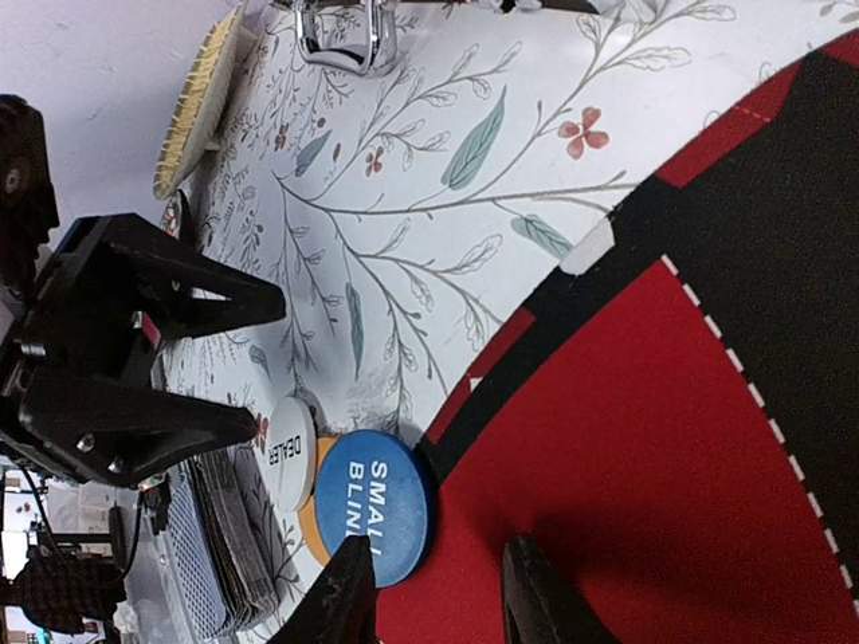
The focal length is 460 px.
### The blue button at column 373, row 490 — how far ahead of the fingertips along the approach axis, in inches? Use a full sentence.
Depth-wise, along the approach, the blue button at column 373, row 490 lies in front of the fingers by 1.2 inches.

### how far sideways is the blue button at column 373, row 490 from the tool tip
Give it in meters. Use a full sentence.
The lateral offset of the blue button at column 373, row 490 from the gripper fingertips is 0.018 meters left.

